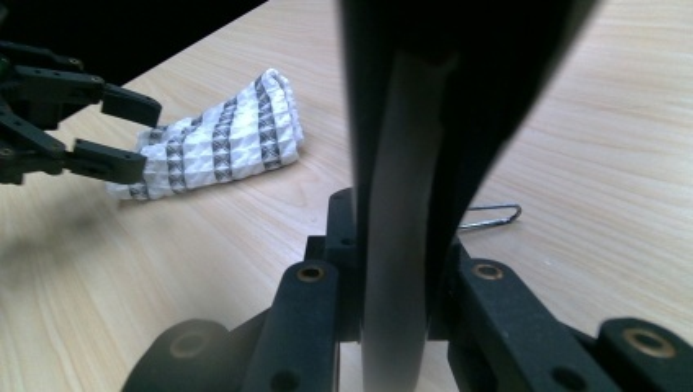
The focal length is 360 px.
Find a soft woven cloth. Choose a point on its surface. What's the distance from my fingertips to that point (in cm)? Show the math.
Where the fingertips would meet: at (374, 216), depth ≈ 11.2 cm
Soft woven cloth: at (218, 147), depth ≈ 25.3 cm
Ahead = object depth − fingertip depth = 25.3 − 11.2 = 14.1 cm
Right of the fingertips ≈ -10.0 cm
Down from the fingertips ≈ -4.1 cm
Total distance = √(ahead² + right² + down²) = √(14.1² + (-10.0)² + (-4.1)²) = 17.8 cm
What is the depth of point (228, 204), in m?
0.250
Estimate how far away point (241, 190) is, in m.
0.257
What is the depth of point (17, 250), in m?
0.274
